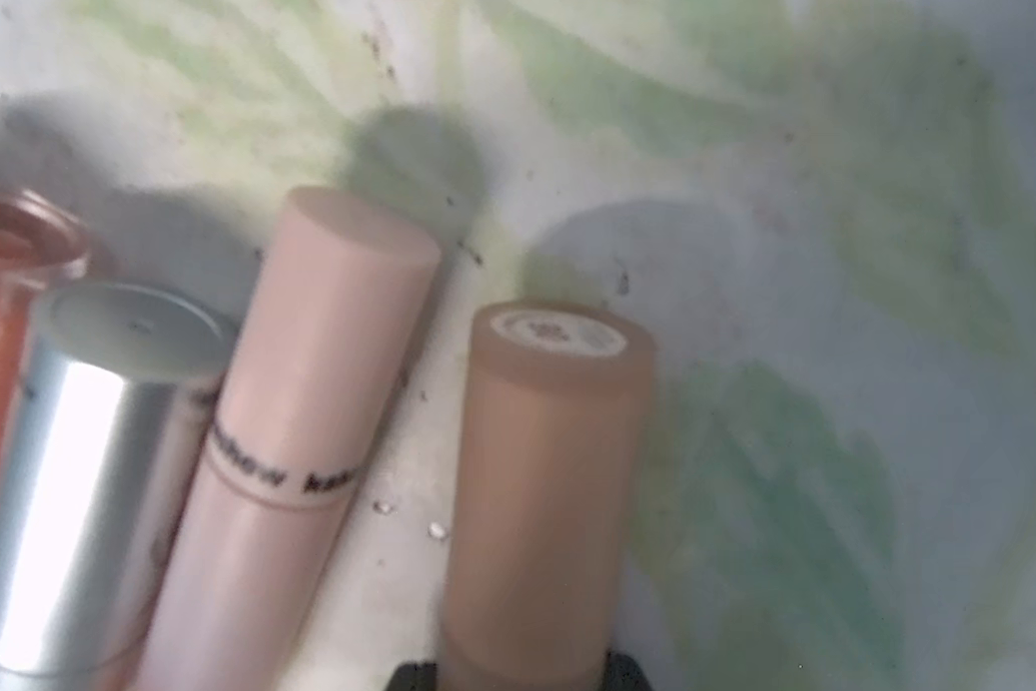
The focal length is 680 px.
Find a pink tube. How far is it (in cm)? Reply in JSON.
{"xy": [298, 469], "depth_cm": 8.0}
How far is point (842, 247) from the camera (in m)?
0.078
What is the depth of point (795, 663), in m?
0.091
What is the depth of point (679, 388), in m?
0.085
